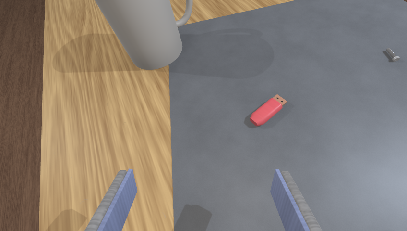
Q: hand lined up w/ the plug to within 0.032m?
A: No.
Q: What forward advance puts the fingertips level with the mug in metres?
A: 0.160m.
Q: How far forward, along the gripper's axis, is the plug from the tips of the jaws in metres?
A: 0.094m.
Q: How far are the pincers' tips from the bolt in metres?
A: 0.272m.
